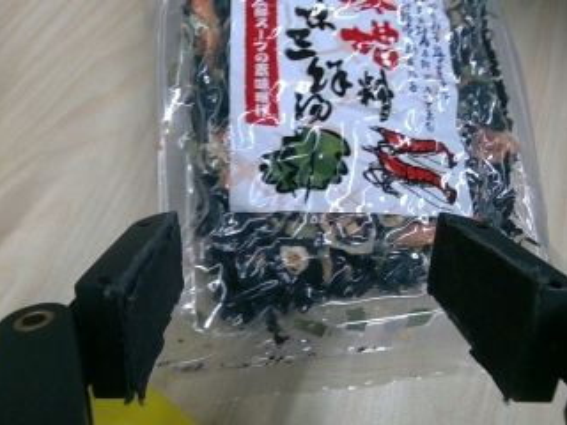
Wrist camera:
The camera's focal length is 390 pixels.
* **the bag at 341,160 observed depth:** 5.9 inches
* **which nearer point 151,248 vs point 394,69:** point 151,248
* **point 450,41 distance to camera:** 6.8 inches
* **estimated depth of point 236,186:** 5.6 inches
* **point 268,213/point 11,94 farther from lens:** point 11,94
* **point 96,243 depth estimate:** 5.7 inches
* **d(point 11,94, the bag at 341,160):** 5.8 inches
